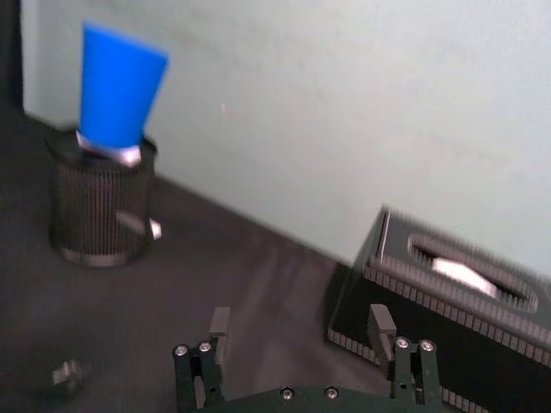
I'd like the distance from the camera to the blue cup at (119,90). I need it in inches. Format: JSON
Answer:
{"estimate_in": 10}
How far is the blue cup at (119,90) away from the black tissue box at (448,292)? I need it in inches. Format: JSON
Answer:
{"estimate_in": 11}
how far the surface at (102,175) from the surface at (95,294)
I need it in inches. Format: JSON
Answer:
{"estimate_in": 4}
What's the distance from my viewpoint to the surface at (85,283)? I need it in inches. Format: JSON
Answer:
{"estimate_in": 11}
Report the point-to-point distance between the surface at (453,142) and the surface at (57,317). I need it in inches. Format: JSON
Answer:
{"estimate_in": 25}
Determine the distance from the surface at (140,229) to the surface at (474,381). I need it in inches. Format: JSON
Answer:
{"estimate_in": 12}
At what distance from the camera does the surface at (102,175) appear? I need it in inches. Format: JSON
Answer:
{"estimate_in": 10}
